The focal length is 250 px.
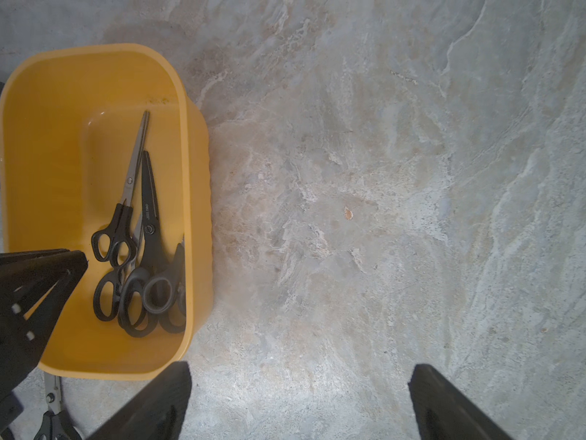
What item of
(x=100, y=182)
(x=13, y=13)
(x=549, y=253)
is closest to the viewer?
(x=549, y=253)

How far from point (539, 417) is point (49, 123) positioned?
520mm

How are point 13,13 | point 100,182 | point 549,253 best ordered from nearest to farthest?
point 549,253
point 100,182
point 13,13

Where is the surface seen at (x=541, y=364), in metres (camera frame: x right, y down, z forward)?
(0.231, 0.124, 0.216)

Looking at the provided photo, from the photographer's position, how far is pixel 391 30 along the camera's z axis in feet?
0.783

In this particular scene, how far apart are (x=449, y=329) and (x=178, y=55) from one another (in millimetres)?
373

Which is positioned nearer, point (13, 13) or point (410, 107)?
point (410, 107)

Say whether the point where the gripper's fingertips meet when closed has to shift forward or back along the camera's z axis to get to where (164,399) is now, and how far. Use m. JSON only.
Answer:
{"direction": "back", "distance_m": 0.018}

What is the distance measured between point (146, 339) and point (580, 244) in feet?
1.379

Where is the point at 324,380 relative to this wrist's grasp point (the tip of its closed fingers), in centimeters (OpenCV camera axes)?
(2.9, 9.6, 15.0)

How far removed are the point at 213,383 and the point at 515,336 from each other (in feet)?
0.988

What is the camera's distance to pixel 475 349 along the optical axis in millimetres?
224

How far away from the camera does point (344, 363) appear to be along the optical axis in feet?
0.786

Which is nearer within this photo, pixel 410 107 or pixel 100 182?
pixel 410 107

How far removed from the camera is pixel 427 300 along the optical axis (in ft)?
0.756

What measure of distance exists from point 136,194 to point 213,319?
0.148m

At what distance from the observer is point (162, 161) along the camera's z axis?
0.266m

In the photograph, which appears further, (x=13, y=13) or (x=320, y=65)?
(x=13, y=13)

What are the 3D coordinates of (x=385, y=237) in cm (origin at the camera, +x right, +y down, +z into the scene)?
(8.9, 1.7, 23.7)

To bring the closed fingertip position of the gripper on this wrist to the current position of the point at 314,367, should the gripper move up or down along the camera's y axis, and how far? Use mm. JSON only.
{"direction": "down", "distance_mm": 85}

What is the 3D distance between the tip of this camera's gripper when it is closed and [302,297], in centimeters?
15.5

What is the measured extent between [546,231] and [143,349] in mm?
391

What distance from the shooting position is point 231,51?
0.260m

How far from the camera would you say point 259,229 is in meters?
0.254

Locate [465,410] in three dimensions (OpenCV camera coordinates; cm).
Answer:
(4.8, 4.9, 6.5)

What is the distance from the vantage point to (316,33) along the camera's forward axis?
0.815 ft

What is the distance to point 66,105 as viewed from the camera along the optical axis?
0.792ft
